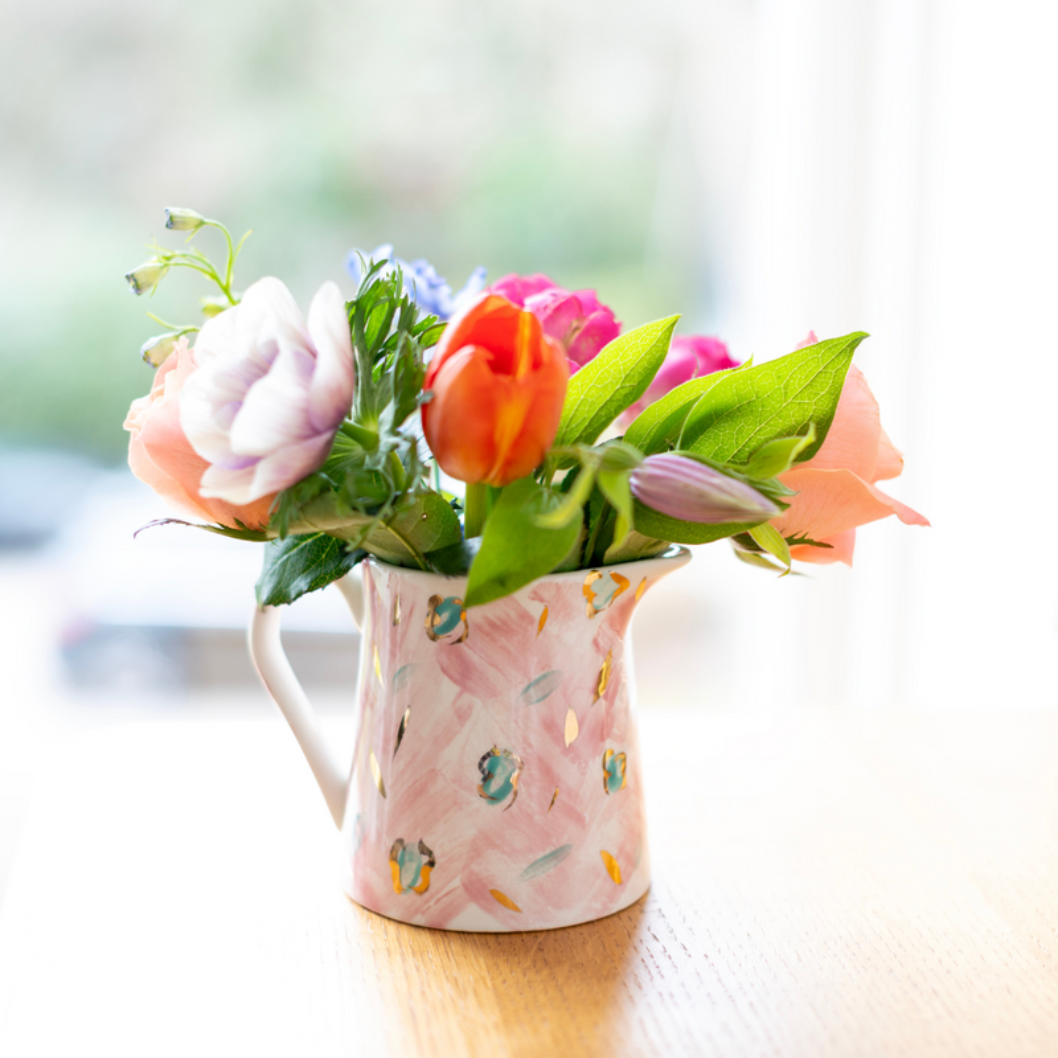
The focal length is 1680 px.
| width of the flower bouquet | 10.2 inches |
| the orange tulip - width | 2.1 inches |
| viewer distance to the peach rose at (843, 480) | 20.6 inches |
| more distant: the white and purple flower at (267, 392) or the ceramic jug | The ceramic jug |
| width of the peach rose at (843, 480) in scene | 2.2 inches |
